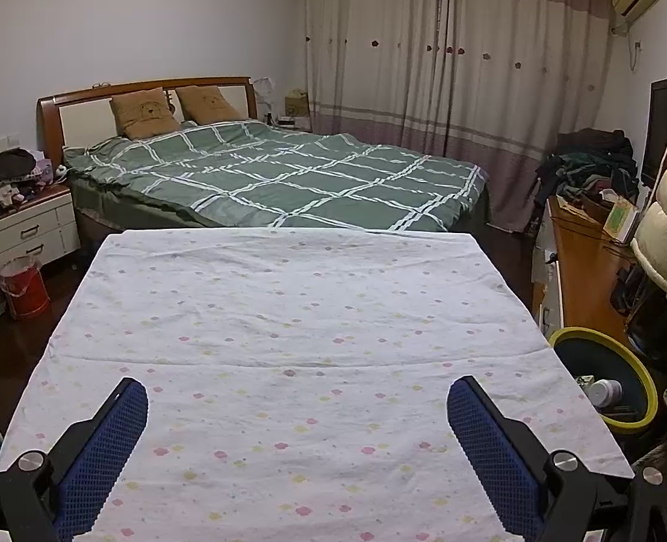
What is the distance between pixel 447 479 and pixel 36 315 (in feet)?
6.358

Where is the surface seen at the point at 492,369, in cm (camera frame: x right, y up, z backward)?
(18.1, -10.8, -38.1)

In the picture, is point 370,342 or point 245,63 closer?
point 370,342

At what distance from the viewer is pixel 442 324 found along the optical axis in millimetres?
452

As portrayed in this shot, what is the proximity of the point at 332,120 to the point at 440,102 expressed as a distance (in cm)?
109.2

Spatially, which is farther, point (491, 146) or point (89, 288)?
point (491, 146)

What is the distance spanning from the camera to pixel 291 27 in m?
3.222

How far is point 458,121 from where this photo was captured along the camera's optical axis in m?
2.931

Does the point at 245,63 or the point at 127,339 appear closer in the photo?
the point at 127,339

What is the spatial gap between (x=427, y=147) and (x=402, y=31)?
1116 mm

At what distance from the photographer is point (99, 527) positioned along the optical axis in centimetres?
17.6

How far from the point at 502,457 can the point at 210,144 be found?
2.482 meters

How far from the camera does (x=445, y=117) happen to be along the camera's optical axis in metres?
2.974

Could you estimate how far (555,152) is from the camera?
2.271 metres

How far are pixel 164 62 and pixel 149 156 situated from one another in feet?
3.349

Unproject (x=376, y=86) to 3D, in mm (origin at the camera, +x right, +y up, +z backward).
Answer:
(437, 1717, -3144)

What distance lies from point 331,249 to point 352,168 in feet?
4.595

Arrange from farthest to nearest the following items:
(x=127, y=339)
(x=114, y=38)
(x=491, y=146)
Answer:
(x=491, y=146)
(x=114, y=38)
(x=127, y=339)

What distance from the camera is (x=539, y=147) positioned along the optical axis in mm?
2648

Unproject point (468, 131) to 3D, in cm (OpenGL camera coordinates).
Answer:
(119.5, 120.8, -292.6)

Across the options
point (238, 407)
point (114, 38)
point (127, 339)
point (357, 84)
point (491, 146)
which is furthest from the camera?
point (357, 84)

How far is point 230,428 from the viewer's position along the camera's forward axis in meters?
0.283

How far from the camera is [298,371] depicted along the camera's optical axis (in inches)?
14.10
